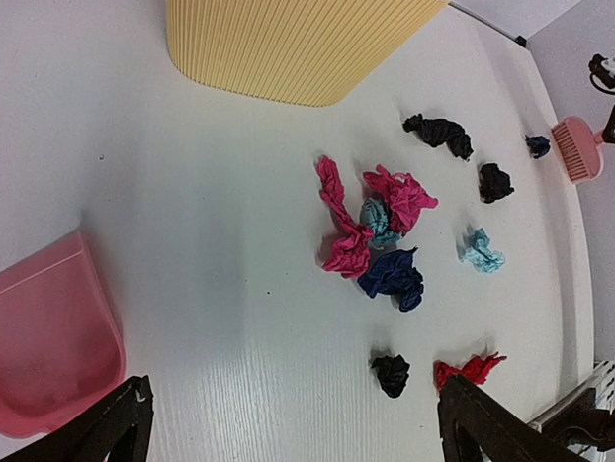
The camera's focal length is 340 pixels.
- distance from camera to the spot at pixel x=49, y=64? Tell me briefly.
- 229 mm from the camera.
- What is the distance between the camera and the spot at pixel x=100, y=294? Tell me briefly.
- 214 mm, roughly.
- I'd like the distance from the camera to the spot at pixel x=68, y=228. Tell me briefly.
- 217 mm.
- Give the depth of the spot at pixel x=131, y=296 relative to the camera. Tell me briefly.
- Approximately 227 mm.
